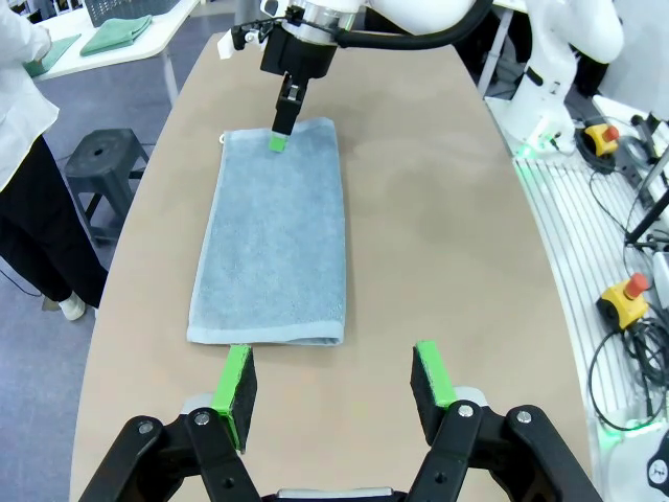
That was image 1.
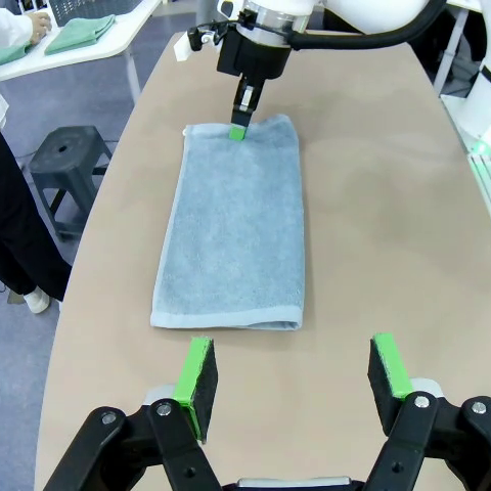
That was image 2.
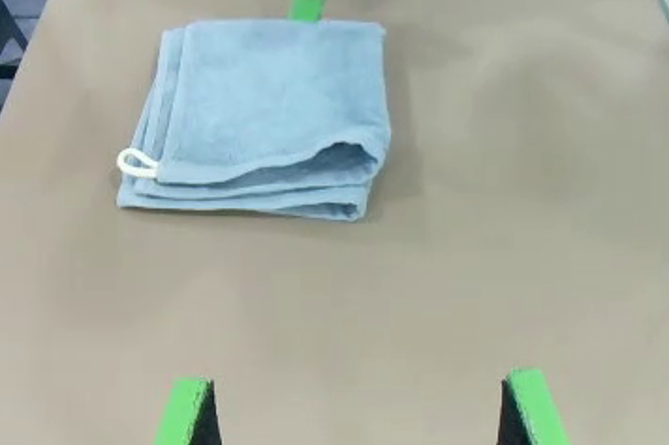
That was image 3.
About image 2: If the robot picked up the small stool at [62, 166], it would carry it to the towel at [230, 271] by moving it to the right in the frame.
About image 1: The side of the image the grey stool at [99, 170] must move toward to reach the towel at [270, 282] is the right.
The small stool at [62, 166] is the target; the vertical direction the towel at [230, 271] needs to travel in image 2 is up.
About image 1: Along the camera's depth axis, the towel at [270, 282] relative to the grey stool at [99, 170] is closer.
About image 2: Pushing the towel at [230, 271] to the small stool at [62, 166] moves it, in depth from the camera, farther
